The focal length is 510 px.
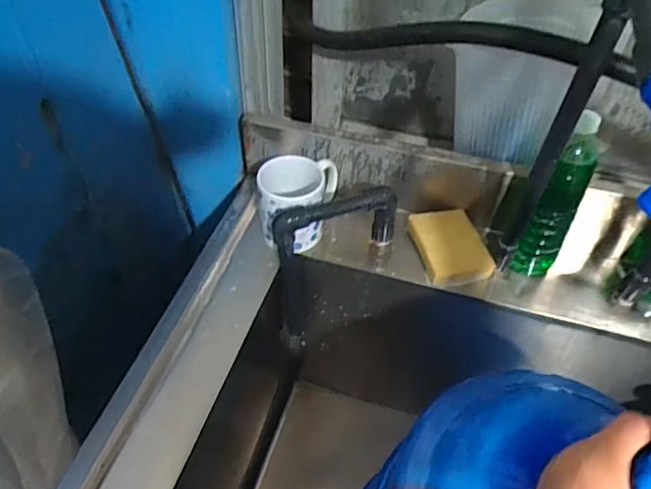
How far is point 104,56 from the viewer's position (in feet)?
2.117

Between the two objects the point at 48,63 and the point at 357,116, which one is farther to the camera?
the point at 357,116

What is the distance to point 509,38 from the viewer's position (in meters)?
0.514

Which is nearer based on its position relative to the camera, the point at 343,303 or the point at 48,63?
the point at 48,63

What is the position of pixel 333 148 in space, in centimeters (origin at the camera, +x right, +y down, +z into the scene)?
(1.0, -12.3, 65.7)

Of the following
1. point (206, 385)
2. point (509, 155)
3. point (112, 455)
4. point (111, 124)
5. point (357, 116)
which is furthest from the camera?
point (357, 116)

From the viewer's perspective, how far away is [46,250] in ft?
1.943

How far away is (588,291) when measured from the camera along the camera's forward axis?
636mm

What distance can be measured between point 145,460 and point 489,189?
484 millimetres

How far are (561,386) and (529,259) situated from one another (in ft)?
0.538

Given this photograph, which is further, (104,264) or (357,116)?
(357,116)

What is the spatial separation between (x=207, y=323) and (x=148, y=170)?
0.310m

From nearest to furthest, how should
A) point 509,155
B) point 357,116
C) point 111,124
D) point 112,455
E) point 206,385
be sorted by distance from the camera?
point 112,455, point 206,385, point 509,155, point 111,124, point 357,116

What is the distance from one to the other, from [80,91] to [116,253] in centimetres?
22.5

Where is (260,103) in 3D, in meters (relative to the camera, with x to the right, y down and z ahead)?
(-0.093, -0.202, 0.729)

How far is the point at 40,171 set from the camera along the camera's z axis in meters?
0.564

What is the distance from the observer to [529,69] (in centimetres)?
52.2

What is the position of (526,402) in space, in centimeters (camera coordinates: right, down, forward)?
(19.6, 15.4, 49.6)

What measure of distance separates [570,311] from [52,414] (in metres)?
0.616

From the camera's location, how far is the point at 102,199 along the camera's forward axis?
68.5 cm

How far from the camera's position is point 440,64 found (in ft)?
2.227

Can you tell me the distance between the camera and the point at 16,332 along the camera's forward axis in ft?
1.675

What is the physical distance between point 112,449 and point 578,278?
56.0 centimetres
